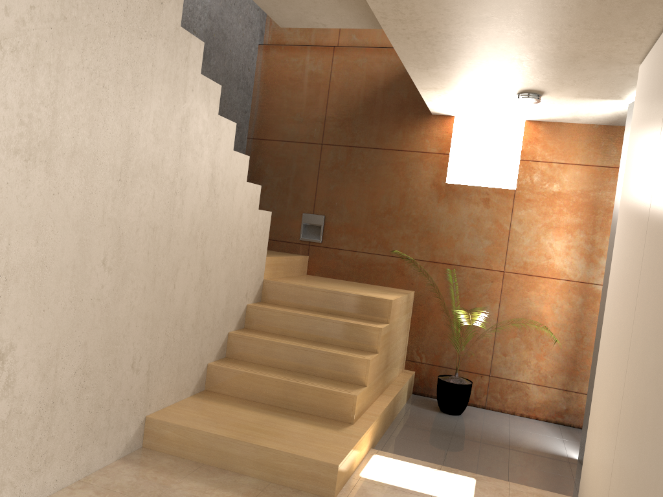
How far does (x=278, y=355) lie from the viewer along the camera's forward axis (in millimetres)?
3977

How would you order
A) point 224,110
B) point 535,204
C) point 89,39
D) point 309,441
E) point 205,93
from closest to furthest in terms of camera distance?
1. point 89,39
2. point 309,441
3. point 205,93
4. point 535,204
5. point 224,110

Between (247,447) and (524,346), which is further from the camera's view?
(524,346)

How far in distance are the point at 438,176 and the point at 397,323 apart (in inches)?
56.3

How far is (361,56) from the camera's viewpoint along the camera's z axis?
17.6 feet

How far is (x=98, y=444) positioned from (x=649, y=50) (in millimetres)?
3486

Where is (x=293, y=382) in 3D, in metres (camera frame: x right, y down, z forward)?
(-0.24, 0.86, 3.68)

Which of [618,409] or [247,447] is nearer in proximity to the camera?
[618,409]

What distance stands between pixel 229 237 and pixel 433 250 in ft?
6.66

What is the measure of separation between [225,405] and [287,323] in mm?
830

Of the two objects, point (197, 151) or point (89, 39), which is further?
point (197, 151)

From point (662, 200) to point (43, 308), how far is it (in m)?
2.58

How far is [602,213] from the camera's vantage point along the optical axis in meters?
4.74

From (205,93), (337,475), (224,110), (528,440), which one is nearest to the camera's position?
(337,475)

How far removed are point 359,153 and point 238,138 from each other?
1.18m

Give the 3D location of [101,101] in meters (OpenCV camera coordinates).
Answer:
(-1.04, -0.66, 2.59)

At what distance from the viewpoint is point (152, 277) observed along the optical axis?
314cm

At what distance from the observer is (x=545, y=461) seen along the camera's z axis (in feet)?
12.9

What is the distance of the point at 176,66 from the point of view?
309 centimetres

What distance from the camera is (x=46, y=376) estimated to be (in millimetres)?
2490

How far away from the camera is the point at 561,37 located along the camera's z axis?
2.98m

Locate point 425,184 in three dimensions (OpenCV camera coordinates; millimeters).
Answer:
(844, -581, 5181)

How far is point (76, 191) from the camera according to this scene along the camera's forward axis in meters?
2.52
